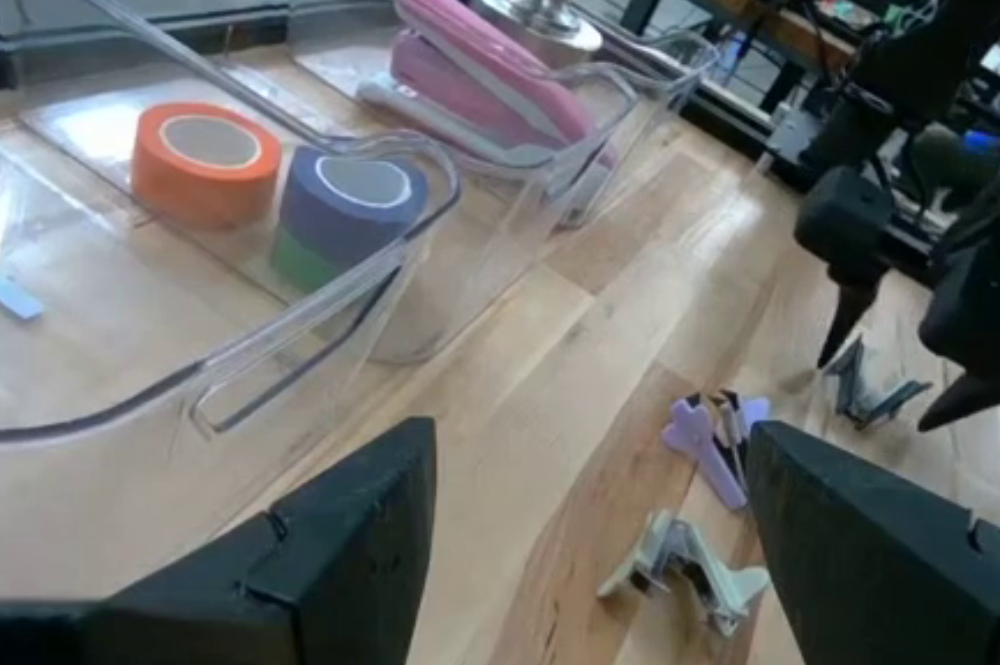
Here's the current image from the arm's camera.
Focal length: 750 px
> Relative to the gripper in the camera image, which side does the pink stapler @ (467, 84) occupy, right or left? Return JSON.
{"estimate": "left"}
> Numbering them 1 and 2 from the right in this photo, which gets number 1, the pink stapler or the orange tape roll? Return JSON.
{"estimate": "the pink stapler"}
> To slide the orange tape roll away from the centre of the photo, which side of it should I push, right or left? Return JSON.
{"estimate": "right"}
